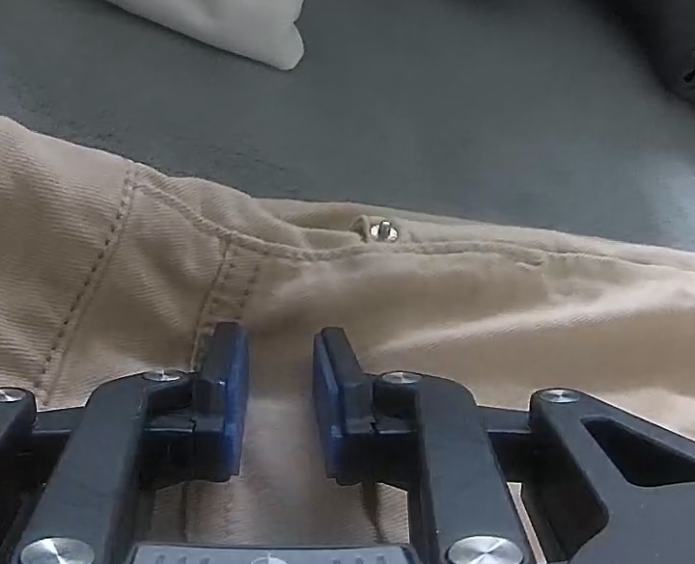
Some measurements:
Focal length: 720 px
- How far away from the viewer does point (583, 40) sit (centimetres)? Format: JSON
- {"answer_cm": 35.0}
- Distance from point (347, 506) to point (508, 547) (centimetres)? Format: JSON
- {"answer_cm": 6.8}
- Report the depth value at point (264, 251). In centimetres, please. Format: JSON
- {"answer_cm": 15.2}
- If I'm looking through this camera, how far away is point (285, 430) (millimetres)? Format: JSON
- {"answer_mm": 139}
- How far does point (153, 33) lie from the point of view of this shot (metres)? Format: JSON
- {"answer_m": 0.235}
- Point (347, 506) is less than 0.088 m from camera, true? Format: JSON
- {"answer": false}
